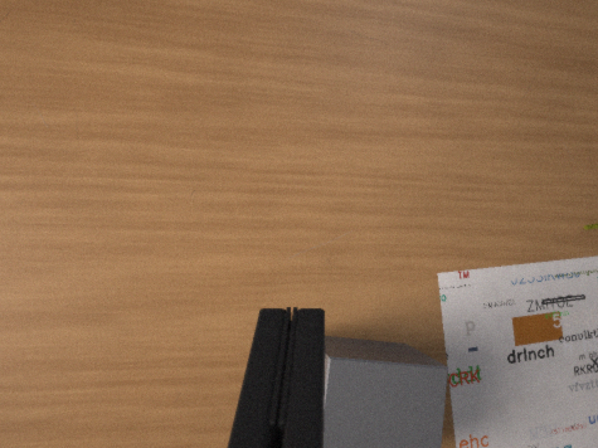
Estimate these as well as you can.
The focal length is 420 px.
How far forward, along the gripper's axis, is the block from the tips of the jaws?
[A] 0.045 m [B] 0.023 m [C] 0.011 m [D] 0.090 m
[A] 0.045 m

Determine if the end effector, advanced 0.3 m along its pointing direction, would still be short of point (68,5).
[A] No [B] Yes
[A] No

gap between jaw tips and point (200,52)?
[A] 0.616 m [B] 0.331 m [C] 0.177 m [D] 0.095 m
[C] 0.177 m

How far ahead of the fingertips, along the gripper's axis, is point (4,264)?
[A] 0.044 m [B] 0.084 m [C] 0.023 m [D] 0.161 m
[B] 0.084 m

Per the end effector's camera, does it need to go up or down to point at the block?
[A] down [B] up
[A] down

